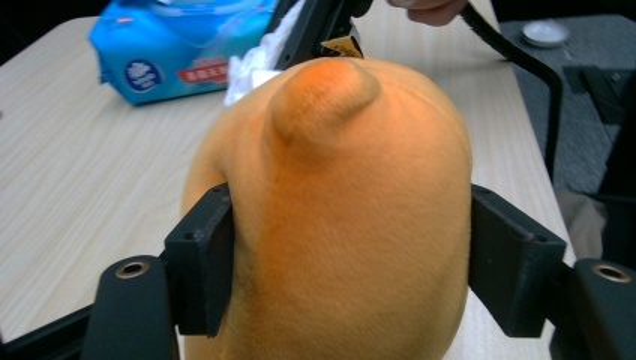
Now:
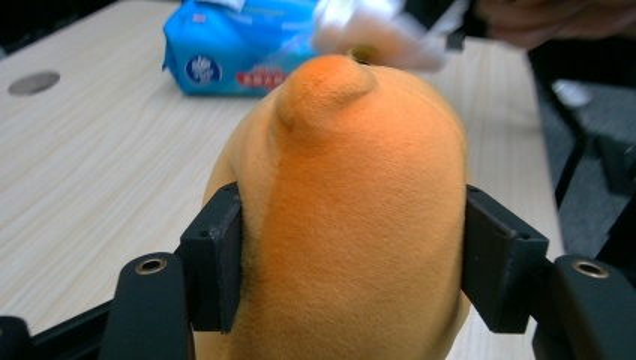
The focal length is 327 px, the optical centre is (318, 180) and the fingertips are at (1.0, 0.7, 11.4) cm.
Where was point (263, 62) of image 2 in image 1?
[202, 53]
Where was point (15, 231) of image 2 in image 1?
out of view
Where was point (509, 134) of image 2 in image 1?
[478, 80]
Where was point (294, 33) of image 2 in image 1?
[230, 16]
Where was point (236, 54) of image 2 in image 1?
[173, 52]
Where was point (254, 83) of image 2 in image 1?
[199, 77]
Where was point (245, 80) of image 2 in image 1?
[189, 76]
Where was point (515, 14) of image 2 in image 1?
out of view
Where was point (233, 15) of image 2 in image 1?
[160, 10]
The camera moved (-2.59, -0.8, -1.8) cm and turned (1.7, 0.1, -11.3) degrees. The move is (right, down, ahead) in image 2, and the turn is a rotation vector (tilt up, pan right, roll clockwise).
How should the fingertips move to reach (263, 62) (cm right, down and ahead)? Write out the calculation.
In image 1: (202, 53)
Lens distortion: small
Without the rotation = (202, 53) rotated by (-1.7, -0.1, 11.3) degrees = (229, 44)
Shift in x = 229 - 263 = -34 px
Pixels from centre = 229 - 318 = -89 px
Depth = (focal length * move right - pixels from centre * move ahead) / shift = (327 * (-2.59) - (-89) * (-1.8)) / (-34) = (-846.93 - 160.2) / (-34) = -1007.13 / (-34) = 29.6 cm
Right of the camera = (x - centre x) * depth / focal length = (263 - 318) * 29.6 / 327 = -5.0 cm
Down from the camera = (y - centre y) * depth / focal length = (62 - 180) * 29.6 / 327 = -10.7 cm
Offset = (right, down, depth) - fingertips = (-5.0, -10.7, 29.6) - (1.0, 0.7, 11.4) = (-6.0, -11.4, 18.2) cm
Would the fingertips close on that exact spot? no
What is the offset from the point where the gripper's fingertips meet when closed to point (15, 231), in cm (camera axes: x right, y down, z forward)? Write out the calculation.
In image 1: out of view, so can't triangulate
Estimated depth ≈ 22.6 cm
Right of the camera ≈ -21.1 cm
Down from the camera ≈ 3.6 cm
Offset = (right, down, depth) - fingertips = (-21.1, 3.6, 22.6) - (1.0, 0.7, 11.4) = (-22.1, 2.9, 11.2) cm
Would the fingertips close on that exact spot? no
